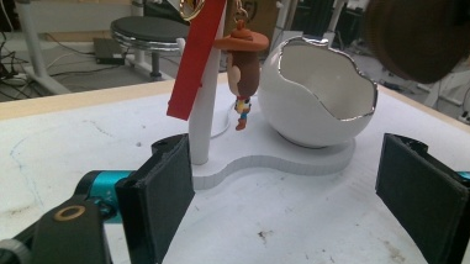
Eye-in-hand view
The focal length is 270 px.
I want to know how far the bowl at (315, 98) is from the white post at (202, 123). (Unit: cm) 10.5 cm
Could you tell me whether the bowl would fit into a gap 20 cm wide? yes
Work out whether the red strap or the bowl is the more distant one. the bowl
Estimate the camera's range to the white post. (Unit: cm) 22.5 cm
